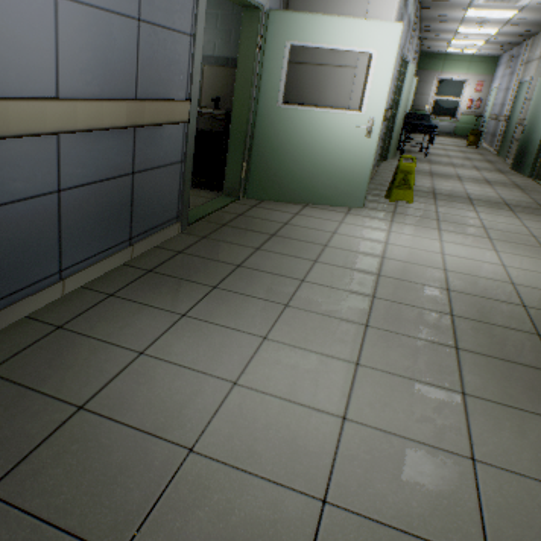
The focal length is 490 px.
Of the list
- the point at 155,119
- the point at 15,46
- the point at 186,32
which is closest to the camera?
the point at 15,46

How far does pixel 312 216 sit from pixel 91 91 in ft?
10.7

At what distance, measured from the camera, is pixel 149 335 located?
100 inches

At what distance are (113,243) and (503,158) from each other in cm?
1406

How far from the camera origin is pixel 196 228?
14.8ft

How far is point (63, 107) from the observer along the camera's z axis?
239cm

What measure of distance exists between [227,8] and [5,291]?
502cm

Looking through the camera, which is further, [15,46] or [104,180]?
[104,180]

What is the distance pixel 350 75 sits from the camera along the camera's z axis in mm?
5940

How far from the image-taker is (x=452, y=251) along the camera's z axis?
16.2 ft

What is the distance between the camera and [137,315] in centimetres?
273

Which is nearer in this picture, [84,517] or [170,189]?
[84,517]

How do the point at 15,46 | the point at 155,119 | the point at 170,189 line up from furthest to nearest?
1. the point at 170,189
2. the point at 155,119
3. the point at 15,46

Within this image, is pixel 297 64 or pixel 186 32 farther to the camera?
pixel 297 64

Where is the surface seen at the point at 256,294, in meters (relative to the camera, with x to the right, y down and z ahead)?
(-0.12, 0.16, 3.28)

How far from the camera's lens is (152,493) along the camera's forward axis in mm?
1582

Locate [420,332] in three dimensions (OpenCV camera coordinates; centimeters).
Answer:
(87, 37, 311)

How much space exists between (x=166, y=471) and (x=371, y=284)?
2429 millimetres

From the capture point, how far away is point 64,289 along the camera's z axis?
281 cm

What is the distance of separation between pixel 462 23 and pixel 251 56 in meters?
10.4

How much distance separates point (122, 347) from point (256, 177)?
373 cm

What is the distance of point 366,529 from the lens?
163 cm

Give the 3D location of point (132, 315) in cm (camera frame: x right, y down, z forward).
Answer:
(-81, 26, 272)
